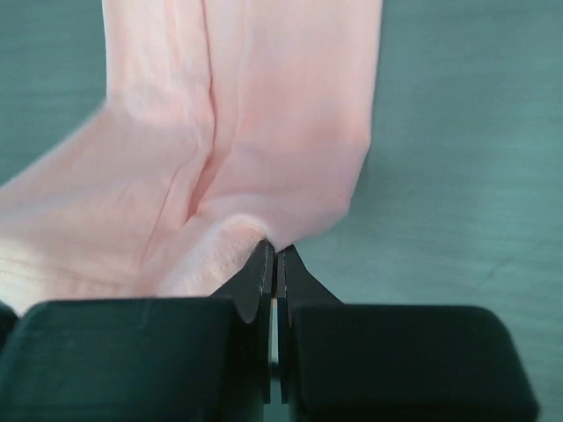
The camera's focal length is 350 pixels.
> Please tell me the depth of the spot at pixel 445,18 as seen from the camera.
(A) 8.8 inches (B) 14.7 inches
A
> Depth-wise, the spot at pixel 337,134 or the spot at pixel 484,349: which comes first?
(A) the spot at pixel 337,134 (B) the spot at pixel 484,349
B
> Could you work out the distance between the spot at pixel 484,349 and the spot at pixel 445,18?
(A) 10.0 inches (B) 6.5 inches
A
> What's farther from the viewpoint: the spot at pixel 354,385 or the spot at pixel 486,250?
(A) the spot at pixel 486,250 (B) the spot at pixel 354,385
A
